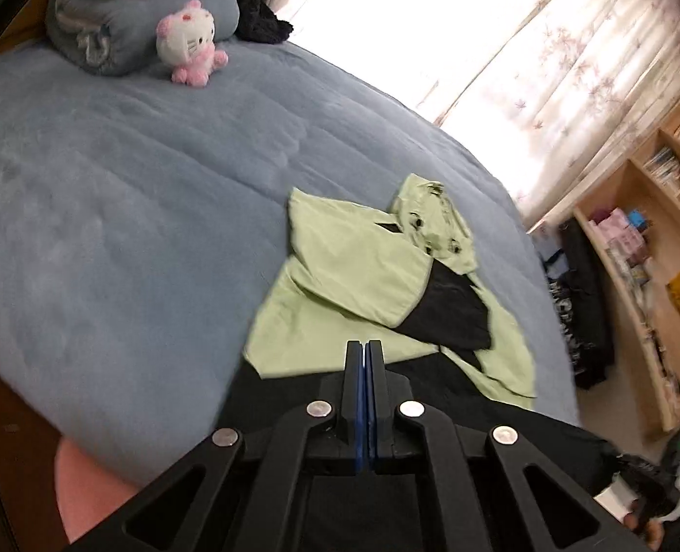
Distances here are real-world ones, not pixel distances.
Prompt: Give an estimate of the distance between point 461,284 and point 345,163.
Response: 35.7 centimeters

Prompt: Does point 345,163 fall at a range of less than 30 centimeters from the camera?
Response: no

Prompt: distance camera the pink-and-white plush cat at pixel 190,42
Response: 43.0 centimeters

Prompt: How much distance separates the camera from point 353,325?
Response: 37.8 centimeters

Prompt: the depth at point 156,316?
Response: 25.7 centimeters

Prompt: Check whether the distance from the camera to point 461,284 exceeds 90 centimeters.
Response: no

